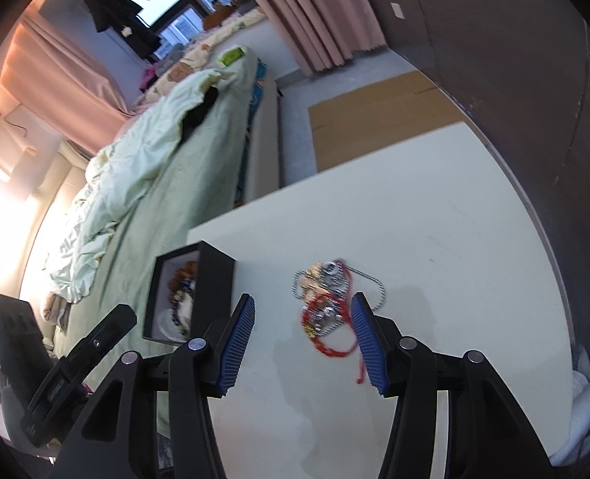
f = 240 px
what is distance between the point at column 420, row 239 and the tangled jewelry located at column 332, row 300
97 mm
Farther one, the point at column 344, row 108 or the tangled jewelry located at column 332, row 300?
The point at column 344, row 108
Which sits in front relative to the camera, the point at column 231, row 67 or the point at column 234, row 249?
The point at column 234, row 249
What's the depth of the point at column 420, row 239 in this frame?
192 mm
how much behind the point at column 351, row 225 is the point at column 189, row 283
39 mm
What's the distance from my viewpoint to the point at column 281, row 156?
1117 mm
